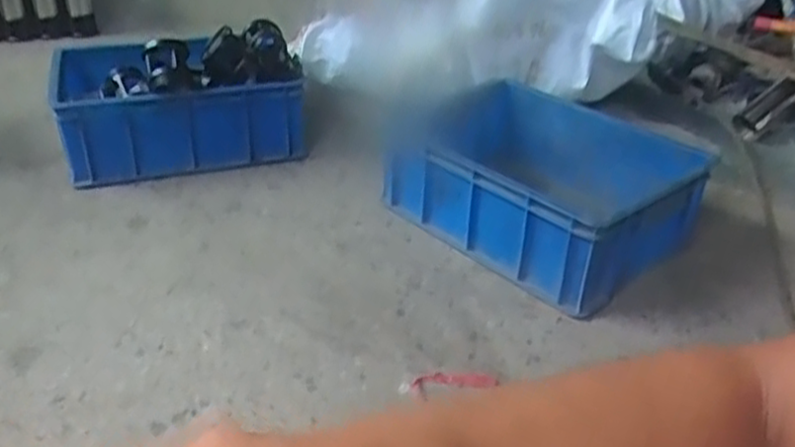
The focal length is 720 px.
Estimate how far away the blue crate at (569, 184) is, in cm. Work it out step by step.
Edge pixels: (392, 151), (668, 252)
Real span ~ 43.2 cm
Span in the image = sqrt((668 - 392)**2 + (252 - 151)**2) = 294 px
Distance from the camera = focal length * real span / span in the image = 720 * 43.2 / 294 = 105.8 cm
